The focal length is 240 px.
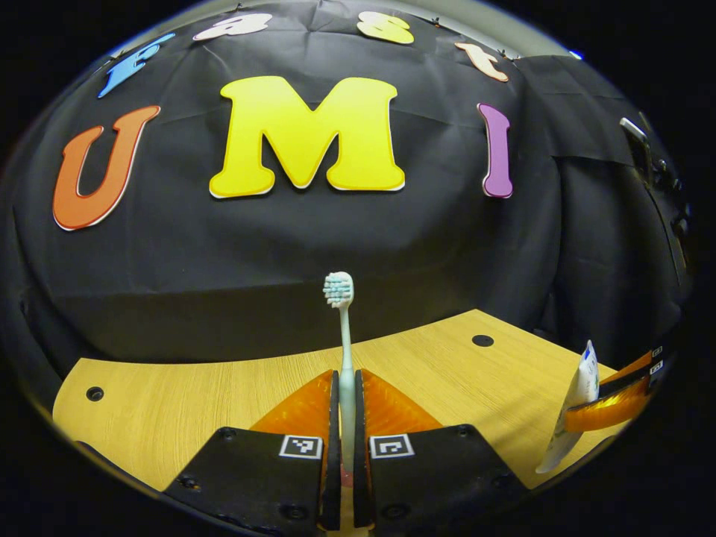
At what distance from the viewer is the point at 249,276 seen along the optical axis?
1.190ft

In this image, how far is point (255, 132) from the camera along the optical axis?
11.95 inches

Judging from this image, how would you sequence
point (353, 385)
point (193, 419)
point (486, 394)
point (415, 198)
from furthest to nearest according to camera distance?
point (415, 198) → point (486, 394) → point (193, 419) → point (353, 385)

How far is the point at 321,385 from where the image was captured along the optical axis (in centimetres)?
11.7

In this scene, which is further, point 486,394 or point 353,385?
point 486,394

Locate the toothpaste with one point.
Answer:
[584, 383]

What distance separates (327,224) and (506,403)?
1.489 feet

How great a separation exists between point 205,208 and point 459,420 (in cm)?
53.1

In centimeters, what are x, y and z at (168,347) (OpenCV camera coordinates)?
(-36.5, 17.3, 33.0)

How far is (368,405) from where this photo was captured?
9.7cm

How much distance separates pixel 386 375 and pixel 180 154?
1.842 ft

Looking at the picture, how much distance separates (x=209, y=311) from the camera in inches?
13.77

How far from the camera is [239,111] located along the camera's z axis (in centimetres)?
28.1

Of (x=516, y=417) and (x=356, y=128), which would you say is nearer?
(x=516, y=417)

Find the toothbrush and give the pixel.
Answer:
(342, 327)

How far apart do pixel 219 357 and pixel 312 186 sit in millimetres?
400

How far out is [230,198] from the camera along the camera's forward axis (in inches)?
12.81

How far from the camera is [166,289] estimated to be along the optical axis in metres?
0.310

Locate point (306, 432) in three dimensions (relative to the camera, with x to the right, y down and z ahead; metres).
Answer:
(-0.020, 0.073, 0.071)
